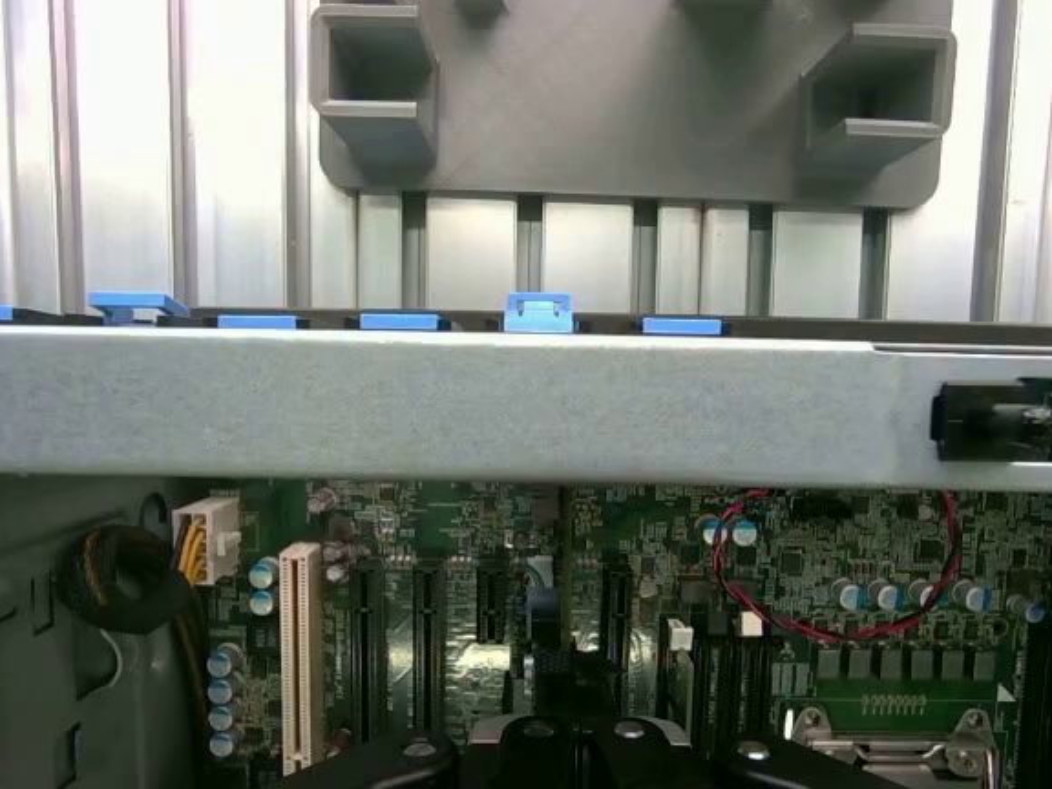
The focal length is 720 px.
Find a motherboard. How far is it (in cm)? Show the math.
Pixel: (439, 576)
Endpoints: (209, 623), (1025, 659)
Apparent span = √((1025 − 209)² + (659 − 623)²) = 817 px
True span ≈ 27.4 cm
Depth = focal length × true span ÷ apparent span = 720 × 27.4 ÷ 817 = 24.1 cm
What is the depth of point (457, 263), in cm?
24.6
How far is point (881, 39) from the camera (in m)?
0.198
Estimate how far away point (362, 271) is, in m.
0.246
